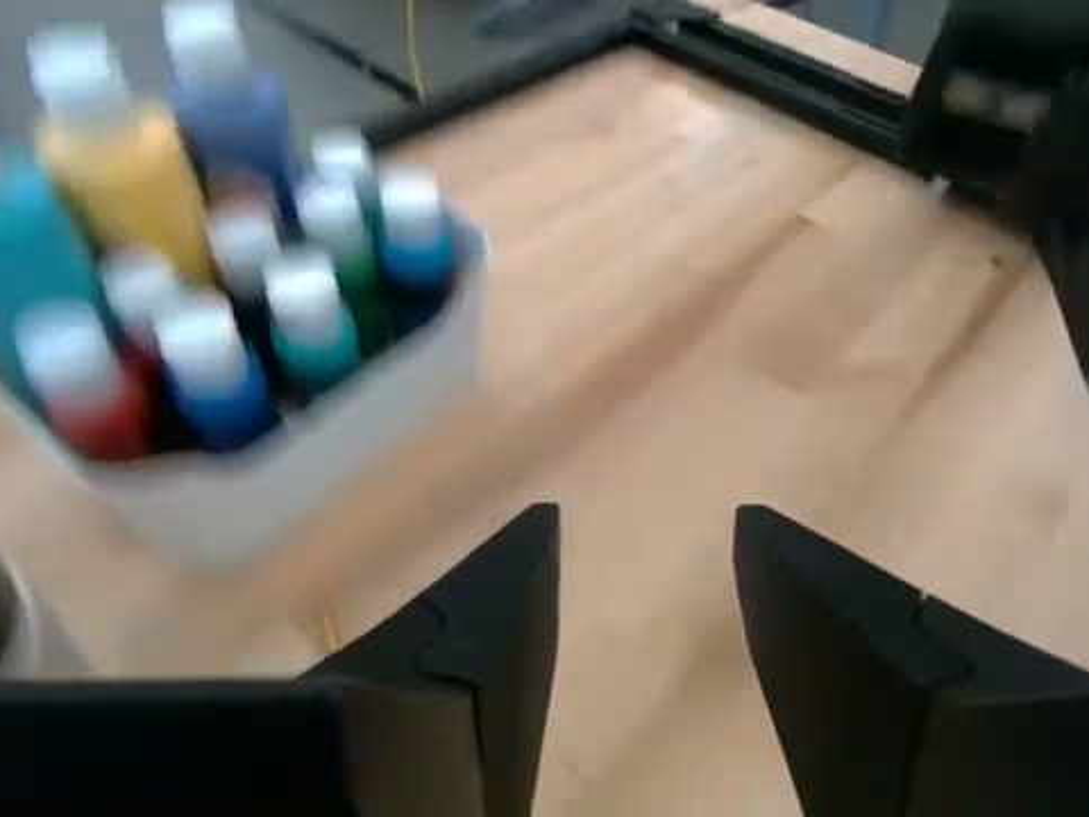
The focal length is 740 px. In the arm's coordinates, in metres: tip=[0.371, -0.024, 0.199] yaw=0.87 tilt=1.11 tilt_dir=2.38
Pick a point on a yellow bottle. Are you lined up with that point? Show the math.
Yellow bottle: pixel (112, 150)
Spot straight below the gripper: below the picture
Offset right in the picture ≈ -0.180 m
Offset up in the picture ≈ 0.193 m
Picture right, in the arm's axes = (cos(yaw), sin(yaw)) = (cos(0.87), sin(0.87)) = (0.645, 0.764)
Picture up, in the arm's axes = (-sin(yaw), cos(yaw)) = (-0.764, 0.645)
Move = offset right * picture right + offset up * picture up = -0.180 * (0.645, 0.764) + 0.193 * (-0.764, 0.645) = (-0.264, -0.013) m
Target = tip + move = (0.371, -0.024) + (-0.264, -0.013) = (0.107, -0.037) m
Distance to move = sqrt((-0.264)^2 + (-0.013)^2) = 0.264 m
Lined up (within 0.02 m)? 0.264 >= 0.02, so no
